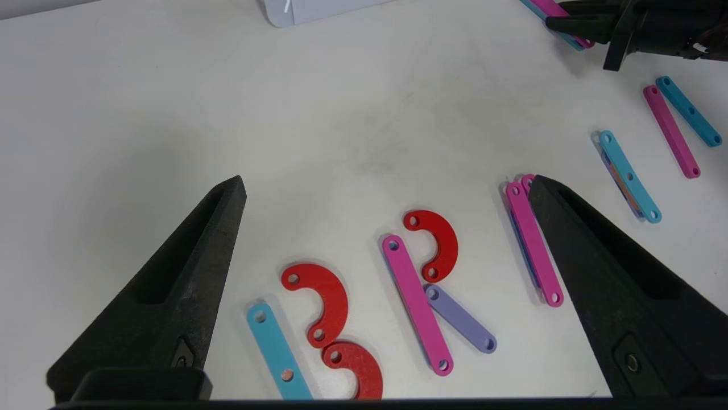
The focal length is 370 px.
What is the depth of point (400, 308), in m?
0.330
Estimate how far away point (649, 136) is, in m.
0.449
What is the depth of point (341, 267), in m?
0.323
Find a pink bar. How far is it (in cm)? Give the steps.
Location: (656, 101)
Edges: (648, 86), (695, 178)
Size in the image = sqrt((695 - 648)^2 + (178 - 86)^2) = 103 px
Real size ≈ 12.6 cm
Distance from the camera = focal length * real size / size in the image = 370 * 12.6 / 103 = 45.3 cm
